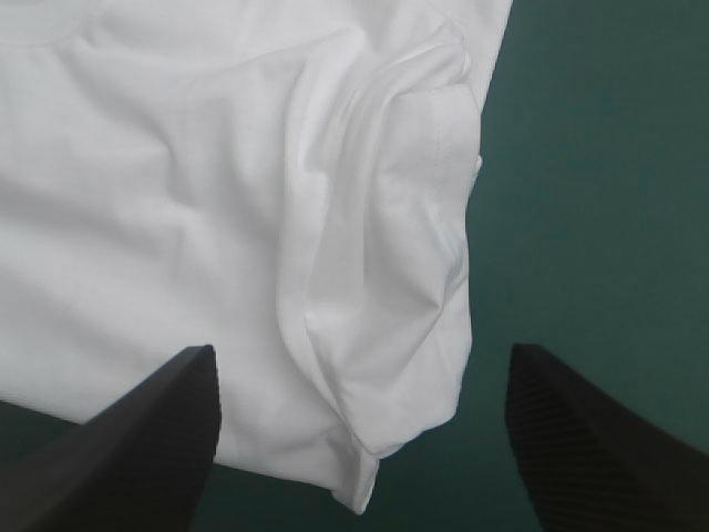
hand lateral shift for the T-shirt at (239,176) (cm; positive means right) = -6
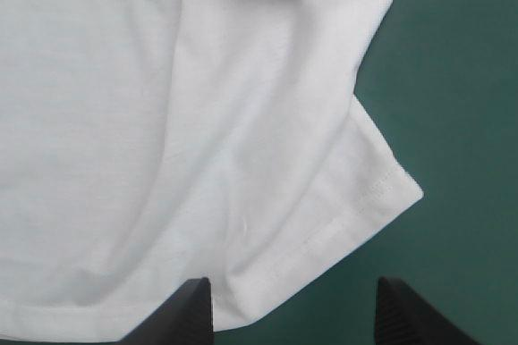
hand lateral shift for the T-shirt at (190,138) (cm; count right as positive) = -6
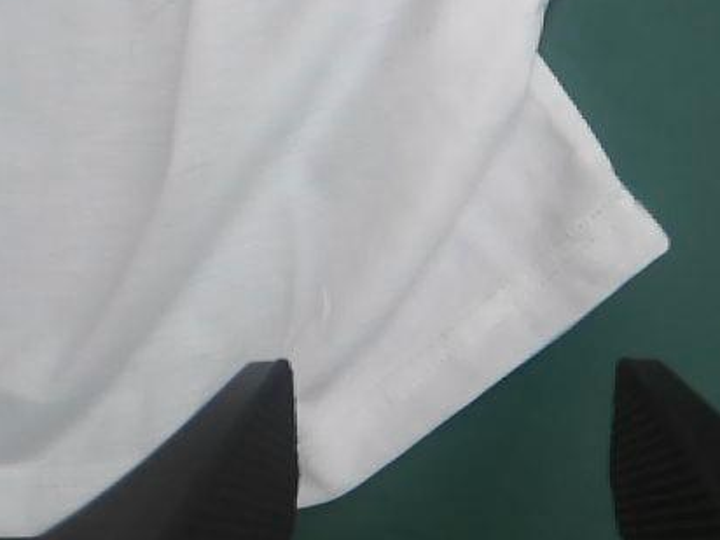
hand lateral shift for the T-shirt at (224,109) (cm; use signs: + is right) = -7
